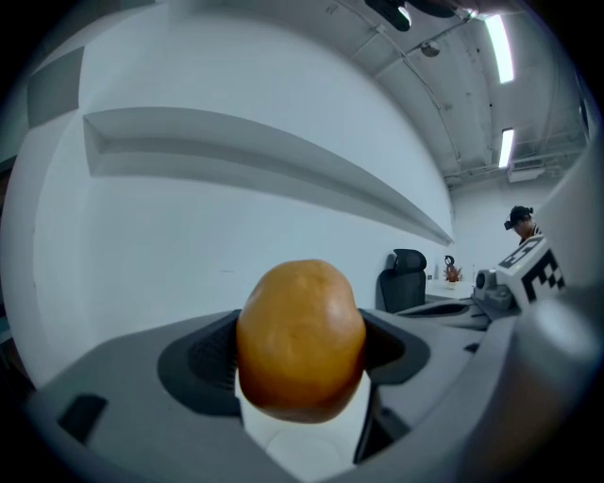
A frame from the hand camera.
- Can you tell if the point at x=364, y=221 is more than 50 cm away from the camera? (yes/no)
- Yes
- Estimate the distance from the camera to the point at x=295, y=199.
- Approx. 54.1 cm
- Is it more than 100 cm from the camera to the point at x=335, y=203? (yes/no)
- No
